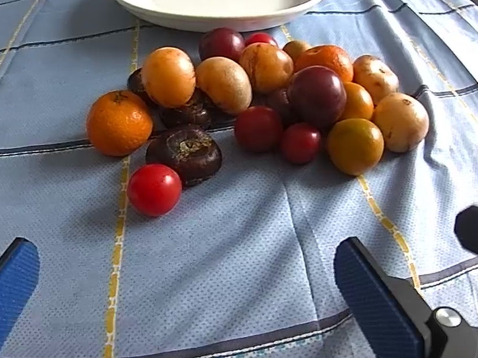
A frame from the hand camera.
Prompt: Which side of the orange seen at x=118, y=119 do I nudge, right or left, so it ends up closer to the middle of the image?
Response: left

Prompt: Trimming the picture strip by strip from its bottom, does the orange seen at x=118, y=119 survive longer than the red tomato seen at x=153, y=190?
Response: yes

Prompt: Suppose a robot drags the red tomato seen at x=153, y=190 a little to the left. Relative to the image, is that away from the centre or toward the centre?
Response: away from the centre

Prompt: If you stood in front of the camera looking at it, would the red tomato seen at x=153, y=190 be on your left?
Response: no

